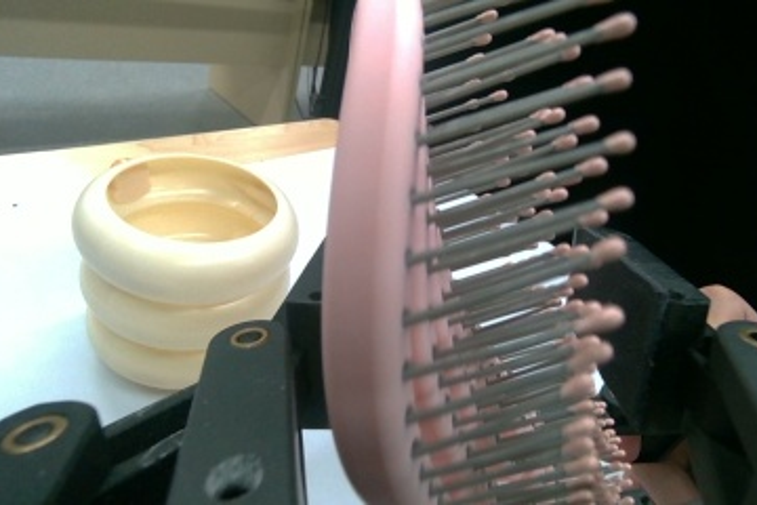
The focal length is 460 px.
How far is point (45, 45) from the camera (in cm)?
119.9
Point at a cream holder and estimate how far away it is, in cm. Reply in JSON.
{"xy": [186, 224], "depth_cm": 26.8}
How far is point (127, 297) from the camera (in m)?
0.210
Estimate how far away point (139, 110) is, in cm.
176.5
